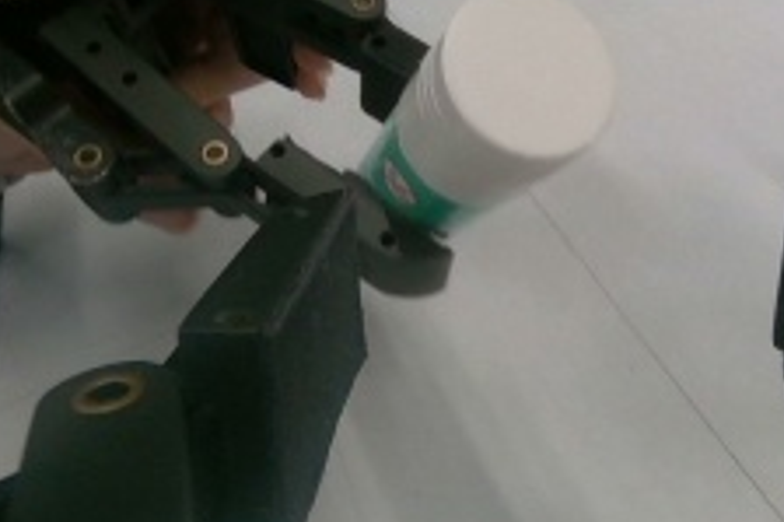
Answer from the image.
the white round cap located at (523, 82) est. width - 3.2 cm
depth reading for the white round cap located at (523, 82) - 10.4 cm
